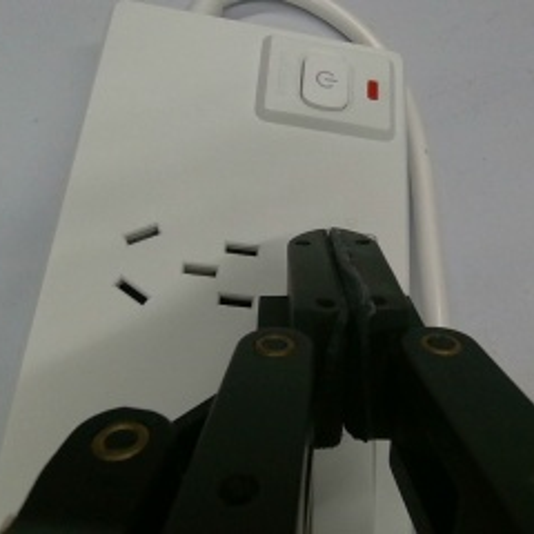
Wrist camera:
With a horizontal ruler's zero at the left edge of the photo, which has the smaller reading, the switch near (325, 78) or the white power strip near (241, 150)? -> The white power strip
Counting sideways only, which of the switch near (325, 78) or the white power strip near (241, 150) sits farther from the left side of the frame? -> The switch
